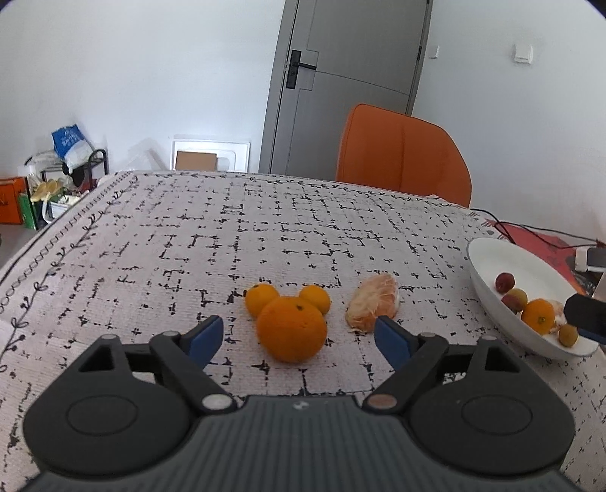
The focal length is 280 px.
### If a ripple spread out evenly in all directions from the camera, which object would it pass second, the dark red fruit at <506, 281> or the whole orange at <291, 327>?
The dark red fruit.

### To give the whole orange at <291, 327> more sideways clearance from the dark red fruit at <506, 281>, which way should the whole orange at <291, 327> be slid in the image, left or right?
Left.

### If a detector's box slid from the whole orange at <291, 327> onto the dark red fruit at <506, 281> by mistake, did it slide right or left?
Right.

